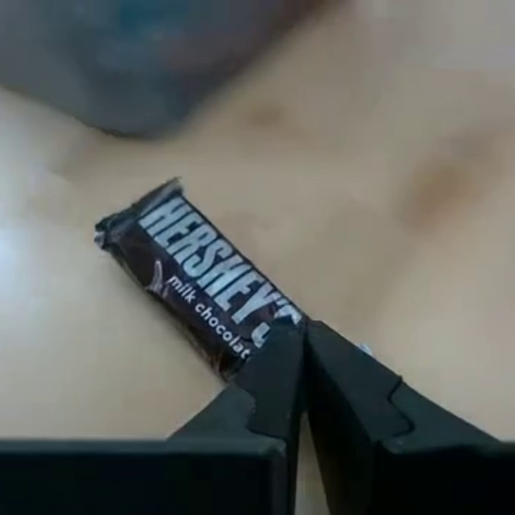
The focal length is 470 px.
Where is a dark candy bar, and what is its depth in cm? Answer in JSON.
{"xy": [223, 301], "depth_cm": 11.2}
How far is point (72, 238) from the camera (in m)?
0.137
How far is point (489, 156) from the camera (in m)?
0.149
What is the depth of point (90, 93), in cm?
15.7
